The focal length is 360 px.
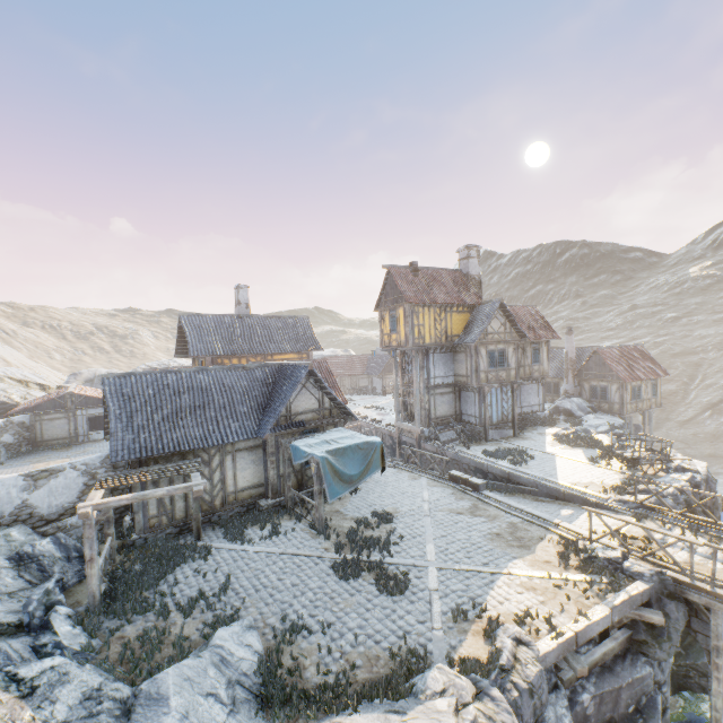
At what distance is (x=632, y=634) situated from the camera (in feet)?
32.4

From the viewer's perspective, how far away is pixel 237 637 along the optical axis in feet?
28.4

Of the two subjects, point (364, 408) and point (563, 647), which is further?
point (364, 408)

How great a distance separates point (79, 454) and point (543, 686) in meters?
32.0

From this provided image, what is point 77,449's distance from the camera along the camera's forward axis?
29.1 metres

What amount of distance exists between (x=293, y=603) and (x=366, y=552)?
3.14 m

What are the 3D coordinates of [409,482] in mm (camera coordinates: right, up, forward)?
(2461, -6225, 18531)

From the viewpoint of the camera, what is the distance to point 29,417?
29.1 metres

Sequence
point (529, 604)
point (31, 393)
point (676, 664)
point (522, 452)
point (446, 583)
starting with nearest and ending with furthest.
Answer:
point (529, 604), point (446, 583), point (676, 664), point (522, 452), point (31, 393)

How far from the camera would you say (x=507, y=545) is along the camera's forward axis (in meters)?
12.5

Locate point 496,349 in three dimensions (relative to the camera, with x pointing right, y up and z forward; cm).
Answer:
(969, 85, 2595)

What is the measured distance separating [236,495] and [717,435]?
5685 centimetres

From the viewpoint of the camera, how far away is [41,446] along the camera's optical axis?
2948cm

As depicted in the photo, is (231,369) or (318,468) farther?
(231,369)

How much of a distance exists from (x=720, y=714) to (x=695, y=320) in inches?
3418

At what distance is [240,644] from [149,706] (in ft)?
7.25

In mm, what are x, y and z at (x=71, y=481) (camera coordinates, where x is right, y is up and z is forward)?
(-11698, -4857, 14594)

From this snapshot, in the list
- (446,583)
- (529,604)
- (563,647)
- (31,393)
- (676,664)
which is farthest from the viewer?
(31,393)

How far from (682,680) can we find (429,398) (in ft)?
56.9

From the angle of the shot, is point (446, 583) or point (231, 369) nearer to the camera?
point (446, 583)

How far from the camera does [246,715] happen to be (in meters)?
6.82

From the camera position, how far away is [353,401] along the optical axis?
48.1 metres

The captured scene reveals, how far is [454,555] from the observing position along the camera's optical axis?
12023 mm
